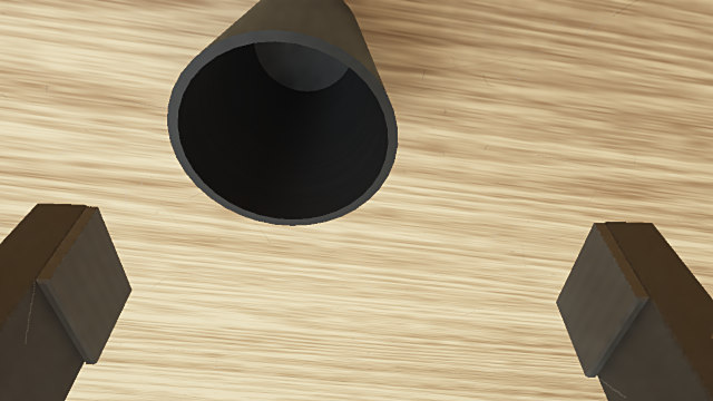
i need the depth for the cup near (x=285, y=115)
19.9 centimetres from the camera.
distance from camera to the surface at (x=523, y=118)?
Maybe 22.7 centimetres.
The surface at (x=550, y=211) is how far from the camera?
The camera is 26.6 centimetres from the surface at (x=550, y=211).
